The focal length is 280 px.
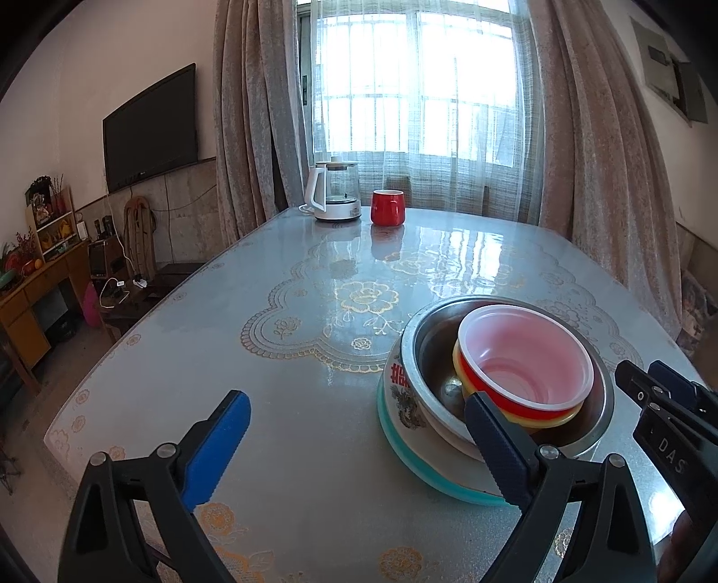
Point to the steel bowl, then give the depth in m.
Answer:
[431,359], 0.211 m

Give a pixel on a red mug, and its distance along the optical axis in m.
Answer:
[388, 206], 0.633 m

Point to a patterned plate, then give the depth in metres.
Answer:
(404, 404), 0.184 metres

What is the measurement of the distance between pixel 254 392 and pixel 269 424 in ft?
0.135

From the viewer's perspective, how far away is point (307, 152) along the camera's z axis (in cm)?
101.6

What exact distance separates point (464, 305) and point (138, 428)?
1.083 ft

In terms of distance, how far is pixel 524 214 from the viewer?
0.993 metres

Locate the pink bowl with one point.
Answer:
(525, 363)

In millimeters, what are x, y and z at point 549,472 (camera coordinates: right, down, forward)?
(51, 42, 50)

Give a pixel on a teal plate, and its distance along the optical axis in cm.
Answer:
(431,471), 14.1 cm

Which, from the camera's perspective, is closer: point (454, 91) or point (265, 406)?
point (265, 406)

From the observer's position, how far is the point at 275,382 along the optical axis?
0.248m

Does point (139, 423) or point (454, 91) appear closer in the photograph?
point (139, 423)

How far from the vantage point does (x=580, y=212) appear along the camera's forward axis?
0.751m

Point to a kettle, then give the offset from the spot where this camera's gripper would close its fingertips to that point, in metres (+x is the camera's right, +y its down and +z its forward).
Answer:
(334,193), offset (-0.057, -0.357, 0.561)

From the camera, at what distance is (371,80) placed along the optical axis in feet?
2.807

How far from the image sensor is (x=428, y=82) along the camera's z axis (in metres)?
0.813

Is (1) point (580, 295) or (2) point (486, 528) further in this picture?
(1) point (580, 295)

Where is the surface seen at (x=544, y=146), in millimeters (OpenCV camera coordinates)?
(736, -653, 743)

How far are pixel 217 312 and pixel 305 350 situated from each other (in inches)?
6.18

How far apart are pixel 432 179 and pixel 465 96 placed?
42.1cm

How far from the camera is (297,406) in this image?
8.86 inches

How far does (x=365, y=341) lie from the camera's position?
299 mm
